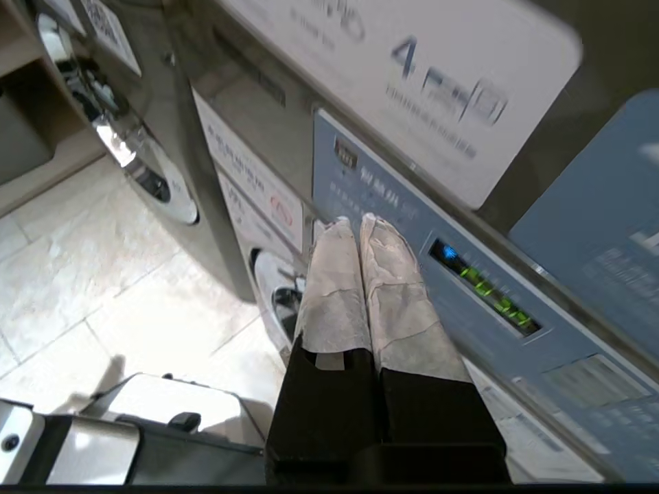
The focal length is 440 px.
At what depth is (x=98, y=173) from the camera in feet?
4.977

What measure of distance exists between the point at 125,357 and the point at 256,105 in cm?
117.7

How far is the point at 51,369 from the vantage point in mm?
1249

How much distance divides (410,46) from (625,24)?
73 mm

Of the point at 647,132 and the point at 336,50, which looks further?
the point at 336,50

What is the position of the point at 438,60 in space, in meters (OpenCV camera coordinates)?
(0.040, -0.067, 0.161)

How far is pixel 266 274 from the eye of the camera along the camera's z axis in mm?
648

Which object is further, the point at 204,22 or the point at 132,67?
the point at 132,67

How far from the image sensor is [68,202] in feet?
4.828

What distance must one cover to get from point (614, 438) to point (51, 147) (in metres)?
1.705

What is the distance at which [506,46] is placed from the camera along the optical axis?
13.9cm

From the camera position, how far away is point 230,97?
13.26 inches

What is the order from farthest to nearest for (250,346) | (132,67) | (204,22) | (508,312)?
1. (250,346)
2. (132,67)
3. (204,22)
4. (508,312)

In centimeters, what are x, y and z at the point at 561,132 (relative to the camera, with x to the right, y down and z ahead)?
(7.5, -3.7, 14.4)

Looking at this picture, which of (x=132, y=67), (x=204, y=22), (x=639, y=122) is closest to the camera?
(x=639, y=122)

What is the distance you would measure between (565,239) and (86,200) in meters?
1.594

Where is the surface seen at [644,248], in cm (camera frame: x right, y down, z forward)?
(10.6, 0.1, 15.1)

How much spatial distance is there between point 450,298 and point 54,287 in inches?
55.88

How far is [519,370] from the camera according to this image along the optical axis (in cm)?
26.9

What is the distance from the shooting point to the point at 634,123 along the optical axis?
0.415 feet

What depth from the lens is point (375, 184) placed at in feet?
0.823

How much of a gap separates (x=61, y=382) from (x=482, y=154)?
55.07 inches

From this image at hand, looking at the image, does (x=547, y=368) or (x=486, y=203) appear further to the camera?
(x=547, y=368)
